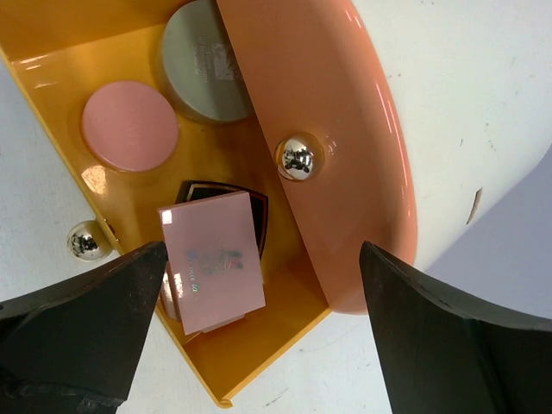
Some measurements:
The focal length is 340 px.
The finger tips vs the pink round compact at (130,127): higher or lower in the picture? In the picture, the finger tips appear lower than the pink round compact at (130,127).
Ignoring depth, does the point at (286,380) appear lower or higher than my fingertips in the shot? The point at (286,380) is lower in the shot.
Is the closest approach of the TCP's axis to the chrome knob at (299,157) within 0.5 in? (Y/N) N
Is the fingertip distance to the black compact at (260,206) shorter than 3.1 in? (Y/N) N
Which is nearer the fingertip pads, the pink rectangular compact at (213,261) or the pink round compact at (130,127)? Closest is the pink rectangular compact.
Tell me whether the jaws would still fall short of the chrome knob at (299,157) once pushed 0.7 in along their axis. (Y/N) Y
